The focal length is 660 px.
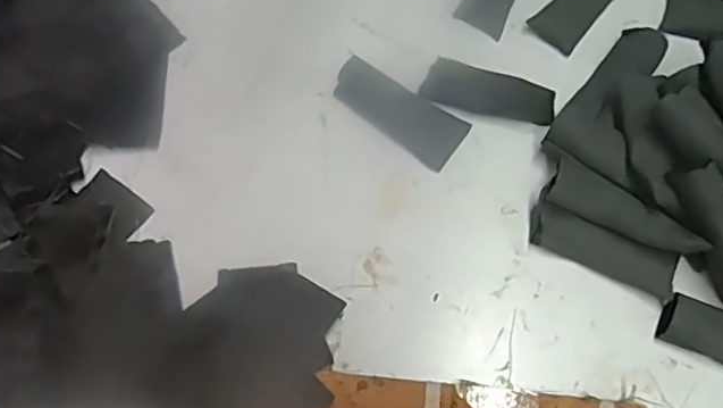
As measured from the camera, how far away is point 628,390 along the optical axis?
1.348 feet

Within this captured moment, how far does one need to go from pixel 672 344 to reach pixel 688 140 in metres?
0.134

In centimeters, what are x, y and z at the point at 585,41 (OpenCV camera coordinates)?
(18.1, -13.0, 53.1)

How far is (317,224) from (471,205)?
112 mm

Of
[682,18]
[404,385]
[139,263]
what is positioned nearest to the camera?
[404,385]

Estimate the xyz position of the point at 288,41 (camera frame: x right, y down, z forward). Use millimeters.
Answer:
(-59, -133, 554)

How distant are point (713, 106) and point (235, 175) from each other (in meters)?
0.329

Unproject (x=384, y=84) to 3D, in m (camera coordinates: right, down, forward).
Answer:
(0.018, -0.091, 0.510)

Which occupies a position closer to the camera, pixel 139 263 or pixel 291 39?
pixel 139 263

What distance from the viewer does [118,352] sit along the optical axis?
1.437ft

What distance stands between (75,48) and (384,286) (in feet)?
0.972

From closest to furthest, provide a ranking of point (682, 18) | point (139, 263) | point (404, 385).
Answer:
point (404, 385) < point (139, 263) < point (682, 18)

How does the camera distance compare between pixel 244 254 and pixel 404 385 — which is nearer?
pixel 404 385

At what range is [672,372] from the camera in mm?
417

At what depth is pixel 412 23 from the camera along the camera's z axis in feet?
1.805

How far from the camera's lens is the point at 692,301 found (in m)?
0.425

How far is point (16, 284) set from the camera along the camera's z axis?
0.457 meters

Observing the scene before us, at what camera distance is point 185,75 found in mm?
536

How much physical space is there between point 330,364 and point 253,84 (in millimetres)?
235

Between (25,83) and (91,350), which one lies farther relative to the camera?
(25,83)

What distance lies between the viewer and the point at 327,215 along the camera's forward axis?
477 mm

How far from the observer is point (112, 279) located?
459 millimetres

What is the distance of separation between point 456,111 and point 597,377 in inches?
8.59
